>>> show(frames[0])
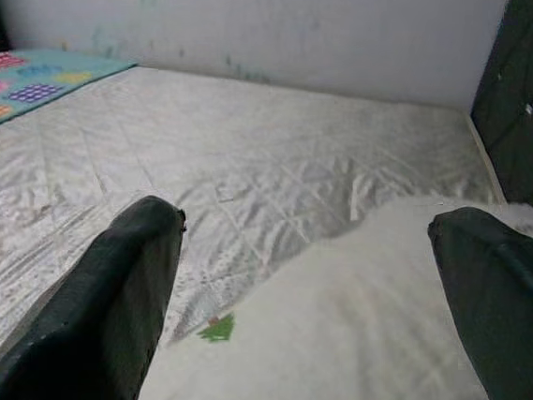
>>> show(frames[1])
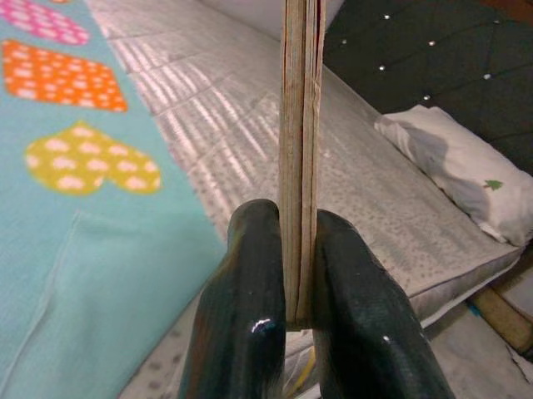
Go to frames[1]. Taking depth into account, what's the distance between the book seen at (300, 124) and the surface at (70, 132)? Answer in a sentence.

The book seen at (300, 124) and the surface at (70, 132) sit about 37.2 centimeters from each other.

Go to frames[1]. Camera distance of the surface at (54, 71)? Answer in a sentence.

Seen from the camera, the surface at (54, 71) lies at a depth of 44.1 centimeters.

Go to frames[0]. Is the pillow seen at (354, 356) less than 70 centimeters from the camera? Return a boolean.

true

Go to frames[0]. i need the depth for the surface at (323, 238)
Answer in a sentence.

The scene depth at the surface at (323, 238) is 68.3 centimeters.

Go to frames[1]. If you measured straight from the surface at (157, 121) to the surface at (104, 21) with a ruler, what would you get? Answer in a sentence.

The actual distance between the surface at (157, 121) and the surface at (104, 21) is close to 34.6 centimeters.

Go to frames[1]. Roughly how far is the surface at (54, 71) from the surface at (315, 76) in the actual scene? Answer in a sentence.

The surface at (54, 71) and the surface at (315, 76) sit about 48.8 centimeters from each other.

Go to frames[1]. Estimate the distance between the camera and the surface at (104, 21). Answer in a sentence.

The surface at (104, 21) appears at a camera distance of 66.4 centimeters.

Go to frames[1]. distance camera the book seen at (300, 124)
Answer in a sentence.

The depth of the book seen at (300, 124) is 7.9 centimeters.

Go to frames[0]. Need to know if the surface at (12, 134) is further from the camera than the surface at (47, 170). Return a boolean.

true

